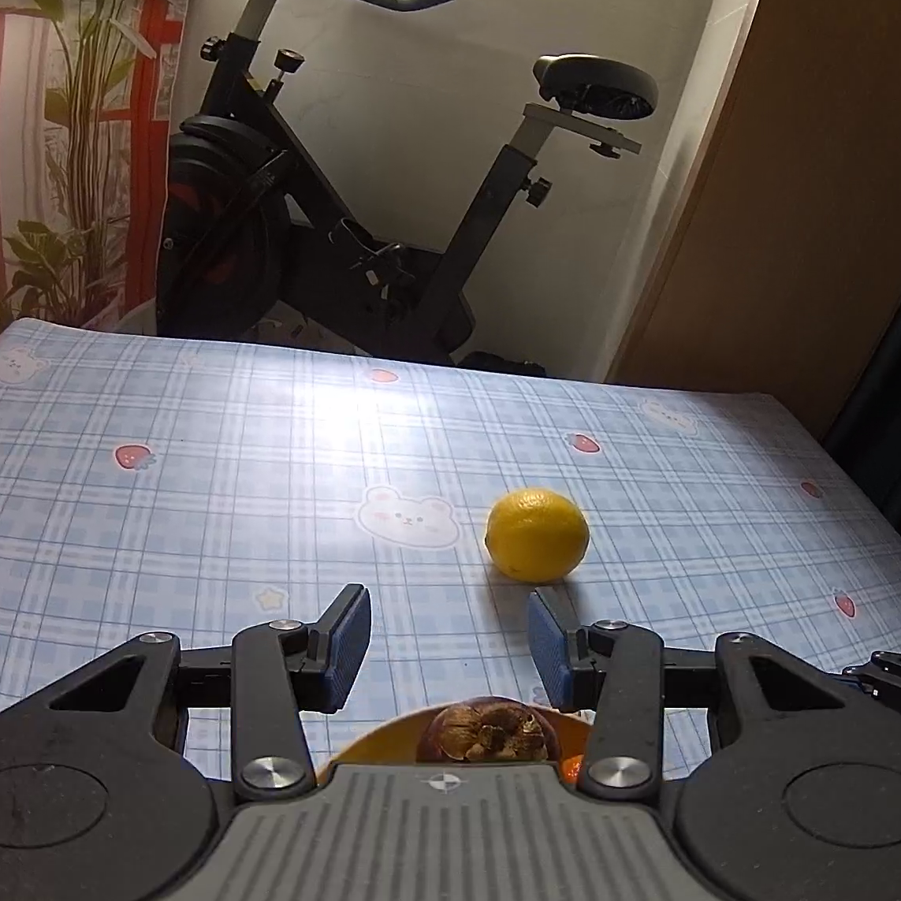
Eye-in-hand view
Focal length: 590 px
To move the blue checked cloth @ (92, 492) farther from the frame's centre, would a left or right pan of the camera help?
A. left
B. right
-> B.
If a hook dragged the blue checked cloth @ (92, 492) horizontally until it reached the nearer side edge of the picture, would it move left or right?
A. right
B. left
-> B.
